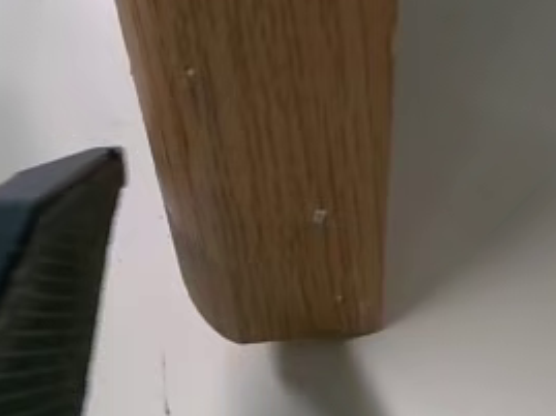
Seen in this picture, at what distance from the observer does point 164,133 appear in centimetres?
10.3

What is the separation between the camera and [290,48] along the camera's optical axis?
9.2 centimetres

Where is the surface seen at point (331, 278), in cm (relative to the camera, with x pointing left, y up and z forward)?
(-0.8, -1.0, 11.7)

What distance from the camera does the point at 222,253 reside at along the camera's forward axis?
115 millimetres

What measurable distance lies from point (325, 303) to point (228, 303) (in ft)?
0.05

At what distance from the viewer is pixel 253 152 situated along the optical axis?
10.2 centimetres

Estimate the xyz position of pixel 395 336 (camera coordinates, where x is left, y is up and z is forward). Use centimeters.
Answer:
(-1.7, -1.8, 12.1)

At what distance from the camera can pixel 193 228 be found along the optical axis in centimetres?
11.3

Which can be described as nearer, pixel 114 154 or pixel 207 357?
pixel 114 154

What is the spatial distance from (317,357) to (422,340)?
17 millimetres

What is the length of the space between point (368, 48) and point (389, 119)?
0.037 ft

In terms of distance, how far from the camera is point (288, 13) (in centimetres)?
8.9

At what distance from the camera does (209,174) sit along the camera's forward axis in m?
0.10

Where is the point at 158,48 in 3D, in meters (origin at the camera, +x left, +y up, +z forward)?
(0.014, 0.019, 0.094)

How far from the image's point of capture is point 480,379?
11.2 cm

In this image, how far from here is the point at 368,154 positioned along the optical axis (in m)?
0.10

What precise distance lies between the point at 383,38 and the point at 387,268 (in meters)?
0.04

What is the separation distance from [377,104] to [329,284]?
3.0cm

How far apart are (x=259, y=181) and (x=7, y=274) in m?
0.04
